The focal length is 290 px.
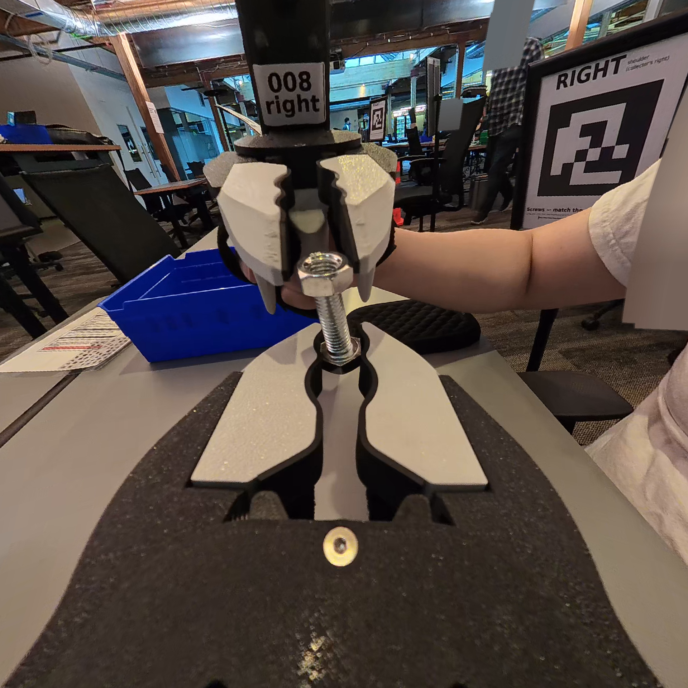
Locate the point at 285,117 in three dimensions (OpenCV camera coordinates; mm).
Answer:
(-36, -139, 177)

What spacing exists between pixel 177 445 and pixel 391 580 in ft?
0.182

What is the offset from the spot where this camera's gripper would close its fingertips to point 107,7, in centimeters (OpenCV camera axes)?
(-315.7, -448.7, 371.3)

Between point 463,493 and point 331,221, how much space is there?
0.123 metres

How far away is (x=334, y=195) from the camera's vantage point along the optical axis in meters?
0.114

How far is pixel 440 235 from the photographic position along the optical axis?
301 millimetres

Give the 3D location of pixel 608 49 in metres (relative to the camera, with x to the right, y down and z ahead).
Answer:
(0.405, -0.450, 0.441)

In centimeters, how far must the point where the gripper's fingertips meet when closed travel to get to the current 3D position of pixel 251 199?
6.8

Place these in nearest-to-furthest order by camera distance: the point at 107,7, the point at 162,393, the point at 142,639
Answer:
the point at 142,639
the point at 162,393
the point at 107,7

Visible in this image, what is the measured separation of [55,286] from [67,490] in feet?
14.375

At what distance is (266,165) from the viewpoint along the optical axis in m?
0.138

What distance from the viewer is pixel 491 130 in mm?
2947

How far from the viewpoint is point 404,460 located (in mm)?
68

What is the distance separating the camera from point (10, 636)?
0.596ft

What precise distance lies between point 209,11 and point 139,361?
5.966 metres

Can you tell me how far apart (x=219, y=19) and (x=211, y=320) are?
6.514 m

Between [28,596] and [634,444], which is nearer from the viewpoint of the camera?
[28,596]

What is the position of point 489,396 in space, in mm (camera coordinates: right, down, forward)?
(152, 55, 302)

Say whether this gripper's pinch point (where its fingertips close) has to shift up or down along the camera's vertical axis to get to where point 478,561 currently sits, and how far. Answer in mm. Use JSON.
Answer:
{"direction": "down", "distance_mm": 44}

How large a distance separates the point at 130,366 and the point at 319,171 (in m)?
0.435

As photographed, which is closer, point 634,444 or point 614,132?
point 634,444

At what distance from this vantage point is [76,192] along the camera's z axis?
0.951 metres

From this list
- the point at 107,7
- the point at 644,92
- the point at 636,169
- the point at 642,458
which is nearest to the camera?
the point at 642,458

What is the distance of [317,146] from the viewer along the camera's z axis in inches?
5.89

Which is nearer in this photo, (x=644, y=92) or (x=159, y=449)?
(x=159, y=449)

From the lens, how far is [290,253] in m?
0.090

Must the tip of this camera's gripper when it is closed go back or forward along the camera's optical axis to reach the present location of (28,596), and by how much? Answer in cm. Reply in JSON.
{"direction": "forward", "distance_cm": 5.4}
